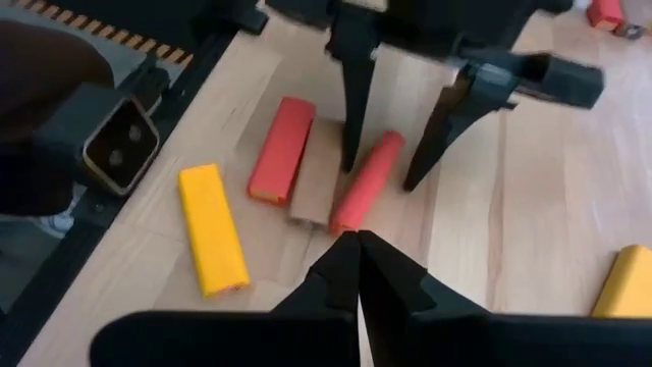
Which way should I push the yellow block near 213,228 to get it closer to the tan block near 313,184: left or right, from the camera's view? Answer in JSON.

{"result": "right"}

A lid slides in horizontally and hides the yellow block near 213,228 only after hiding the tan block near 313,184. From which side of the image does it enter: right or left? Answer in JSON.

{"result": "right"}

